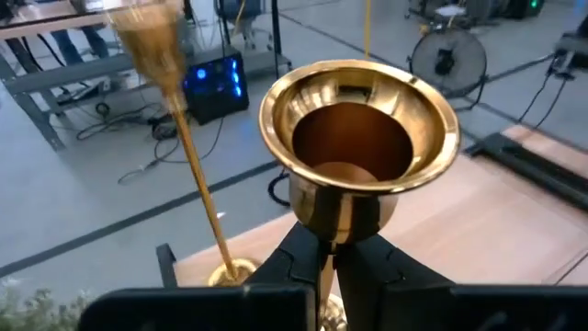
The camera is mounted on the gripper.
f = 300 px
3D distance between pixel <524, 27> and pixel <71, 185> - 5.13 m
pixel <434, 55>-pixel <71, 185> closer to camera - Pixel <71, 185>
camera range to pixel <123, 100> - 2.74 m
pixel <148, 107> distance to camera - 2.61 m
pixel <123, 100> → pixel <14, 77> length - 0.87 m
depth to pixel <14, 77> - 1.90 m
